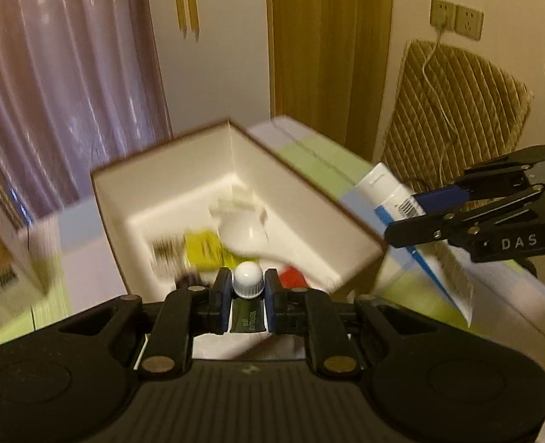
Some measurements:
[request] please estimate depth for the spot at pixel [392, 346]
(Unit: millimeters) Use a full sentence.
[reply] From the lens, the spot at pixel [392, 346] is about 66 millimeters away.
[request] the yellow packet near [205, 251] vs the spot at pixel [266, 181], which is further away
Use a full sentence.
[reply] Comparing the yellow packet near [205, 251] with the spot at pixel [266, 181], the object at greater depth is the spot at pixel [266, 181].
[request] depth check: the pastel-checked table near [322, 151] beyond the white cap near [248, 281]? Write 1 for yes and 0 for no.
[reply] 1
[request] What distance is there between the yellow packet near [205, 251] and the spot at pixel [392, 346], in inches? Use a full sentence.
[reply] The direct distance between the yellow packet near [205, 251] and the spot at pixel [392, 346] works out to 14.0 inches.
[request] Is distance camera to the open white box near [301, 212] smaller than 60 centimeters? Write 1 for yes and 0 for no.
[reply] 1
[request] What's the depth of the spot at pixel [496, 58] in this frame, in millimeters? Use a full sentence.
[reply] The distance between the lens and the spot at pixel [496, 58] is 584 millimeters.
